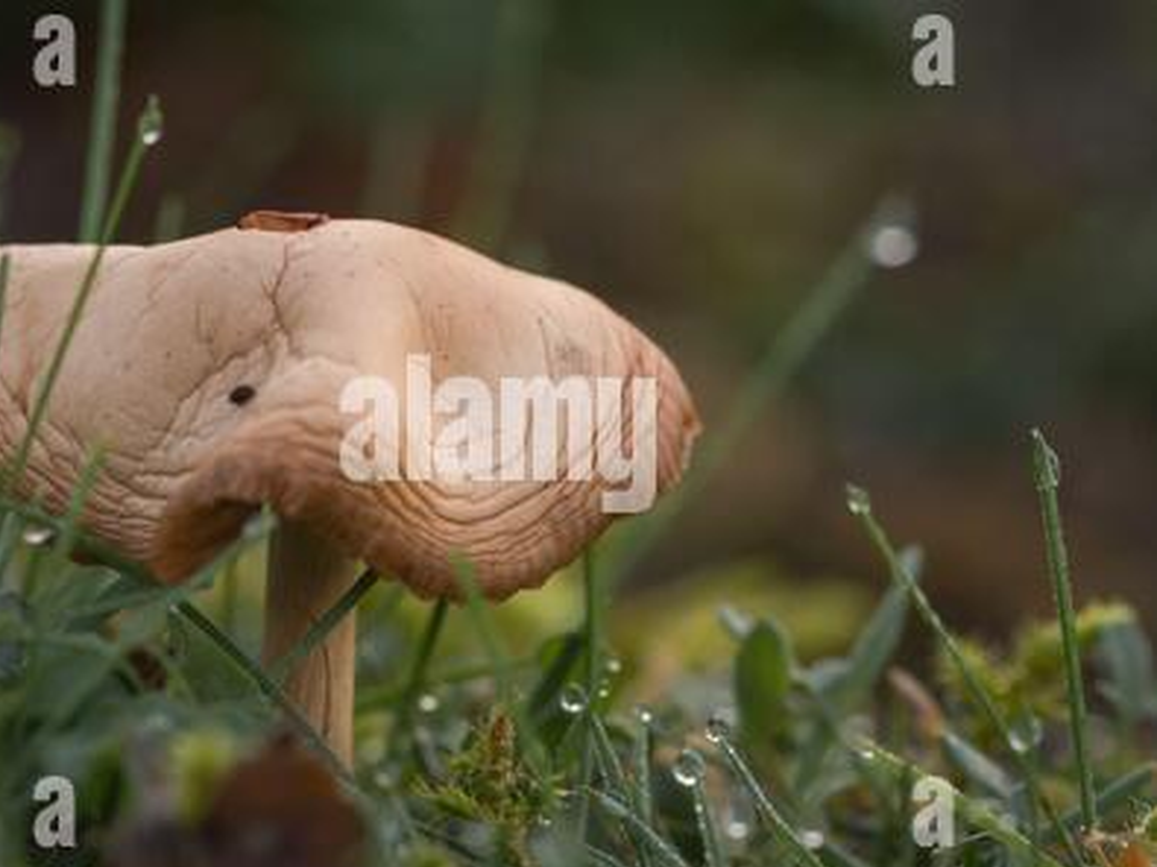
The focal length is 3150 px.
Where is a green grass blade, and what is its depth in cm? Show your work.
Location: (1067, 622)
Opposite edges: (1038, 432), (1094, 827)
Size in pixels = √((1094 - 1038)² + (827 - 432)²) = 399 px
True size ≈ 2.5 cm
Distance = focal length × true size / size in pixels = 3150 × 2.5 / 399 = 19.7 cm
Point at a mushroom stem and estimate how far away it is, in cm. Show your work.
Location: (294, 616)
Opposite edges: (294, 522), (347, 763)
Size in pixels = √((347 - 294)² + (763 - 522)²) = 247 px
True size ≈ 1.7 cm
Distance = focal length × true size / size in pixels = 3150 × 1.7 / 247 = 21.7 cm
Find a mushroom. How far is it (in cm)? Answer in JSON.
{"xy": [279, 411], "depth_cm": 18.7}
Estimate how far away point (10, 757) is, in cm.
18.5
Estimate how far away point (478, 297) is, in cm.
20.7
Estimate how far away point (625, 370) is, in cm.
21.1
